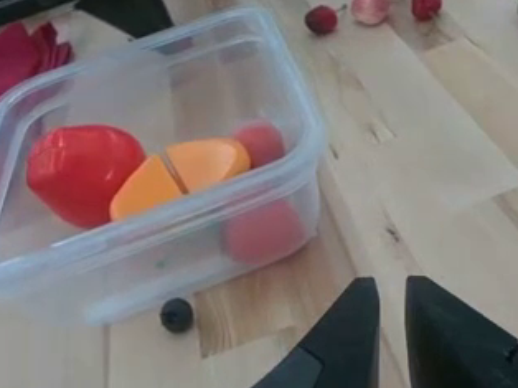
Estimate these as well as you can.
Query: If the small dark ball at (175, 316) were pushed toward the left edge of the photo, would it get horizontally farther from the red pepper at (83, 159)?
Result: No
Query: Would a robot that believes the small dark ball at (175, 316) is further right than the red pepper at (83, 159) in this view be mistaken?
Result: No
